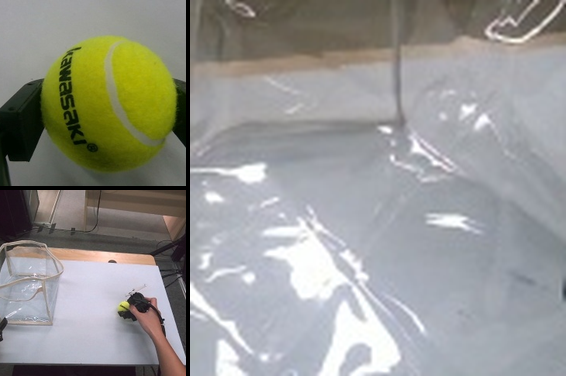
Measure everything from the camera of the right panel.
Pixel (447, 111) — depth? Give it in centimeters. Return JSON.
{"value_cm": 45.6}
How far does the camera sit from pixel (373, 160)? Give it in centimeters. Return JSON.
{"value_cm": 37.8}
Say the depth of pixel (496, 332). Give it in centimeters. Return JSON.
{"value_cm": 26.3}
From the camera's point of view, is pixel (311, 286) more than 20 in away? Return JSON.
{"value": false}
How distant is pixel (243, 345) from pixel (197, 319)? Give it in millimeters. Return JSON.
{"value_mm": 21}
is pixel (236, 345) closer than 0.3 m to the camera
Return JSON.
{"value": true}
